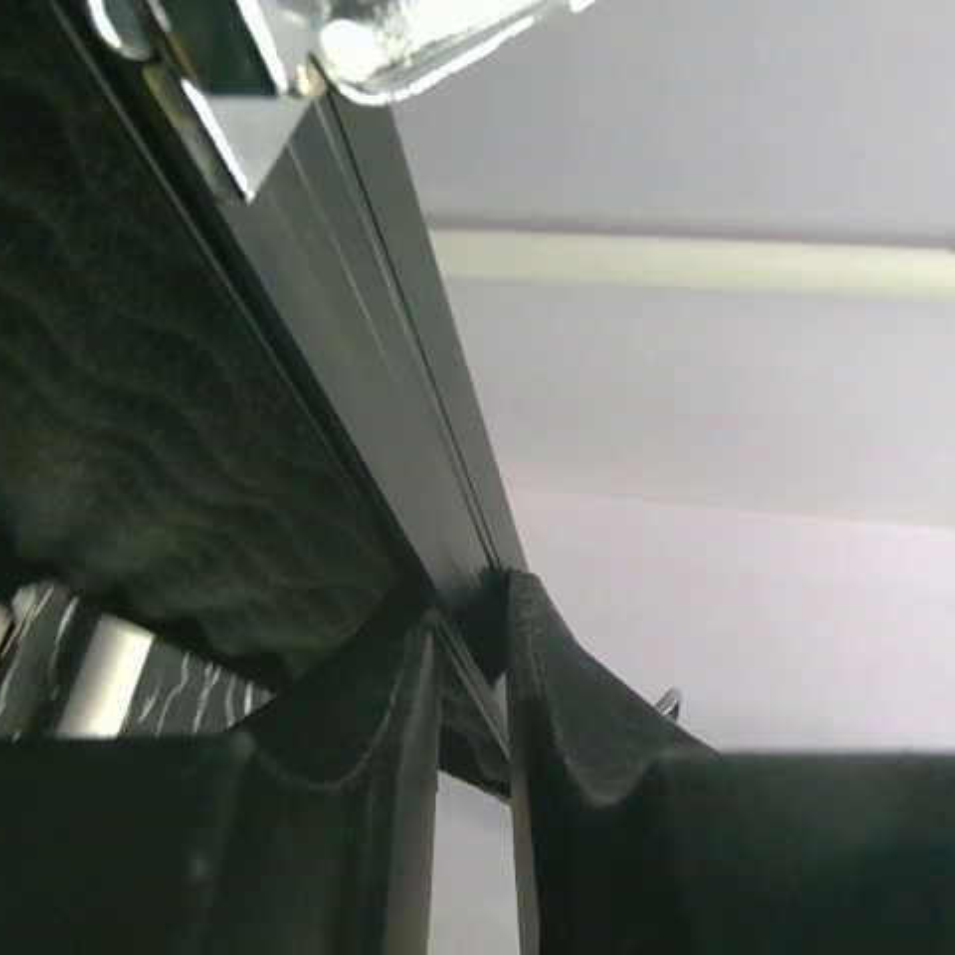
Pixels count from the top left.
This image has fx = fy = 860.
lateral correction for the metal latch = left
the metal latch distance from viewpoint = 64 mm
